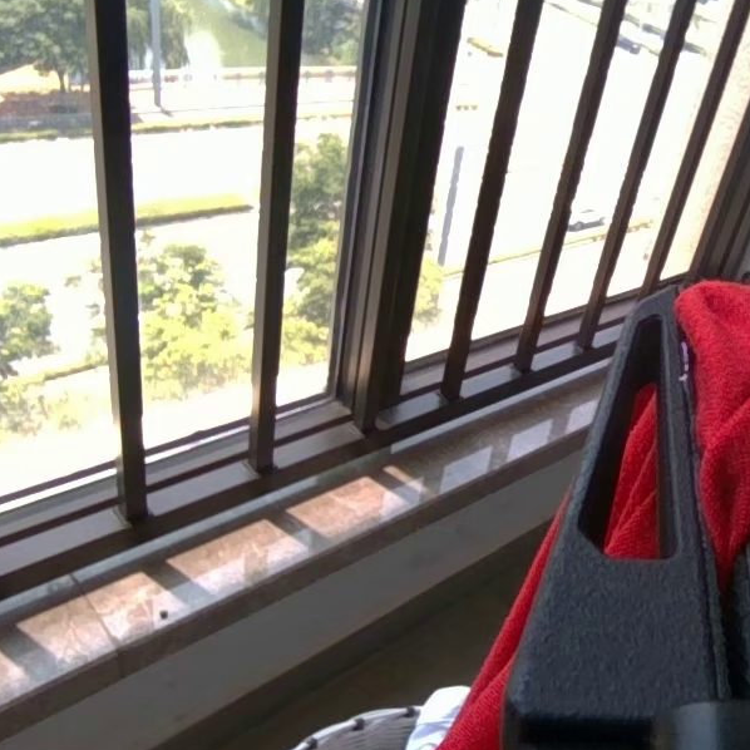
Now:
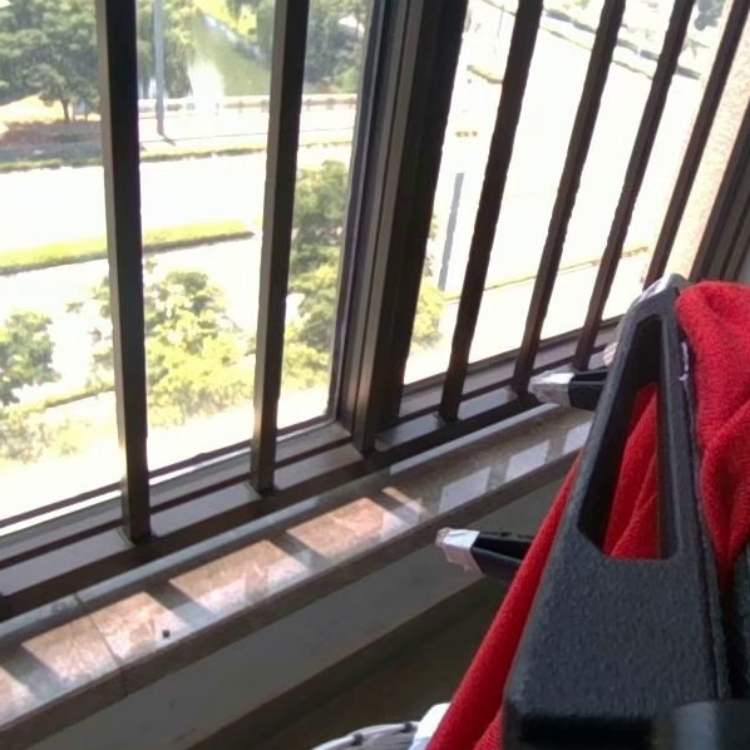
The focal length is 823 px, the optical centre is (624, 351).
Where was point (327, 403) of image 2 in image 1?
[327, 380]
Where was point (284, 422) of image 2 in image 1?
[283, 399]
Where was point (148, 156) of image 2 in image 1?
[144, 127]
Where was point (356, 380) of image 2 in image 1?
[357, 357]
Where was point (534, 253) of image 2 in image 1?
[538, 229]
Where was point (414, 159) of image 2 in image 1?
[416, 132]
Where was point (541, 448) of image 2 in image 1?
[544, 427]
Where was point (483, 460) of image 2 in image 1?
[485, 439]
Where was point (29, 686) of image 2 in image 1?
[24, 668]
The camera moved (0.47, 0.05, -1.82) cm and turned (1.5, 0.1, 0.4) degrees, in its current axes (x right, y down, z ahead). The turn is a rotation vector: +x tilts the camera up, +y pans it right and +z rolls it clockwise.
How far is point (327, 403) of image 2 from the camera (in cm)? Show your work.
In image 1: (327, 380)
Lens distortion: small
Corrected for the turn = (327, 380) rotated by (-1.5, -0.1, -0.4) degrees = (325, 404)
Disparity in x = 325 - 327 = -2 px, too small to triangulate
Depth by eye ≈ 101.1 cm
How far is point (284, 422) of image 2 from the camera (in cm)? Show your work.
In image 1: (283, 399)
Lens distortion: small
Corrected for the turn = (283, 399) rotated by (-1.5, -0.1, -0.4) degrees = (281, 423)
Disparity in x = 281 - 284 = -3 px, too small to triangulate
Depth by eye ≈ 97.4 cm
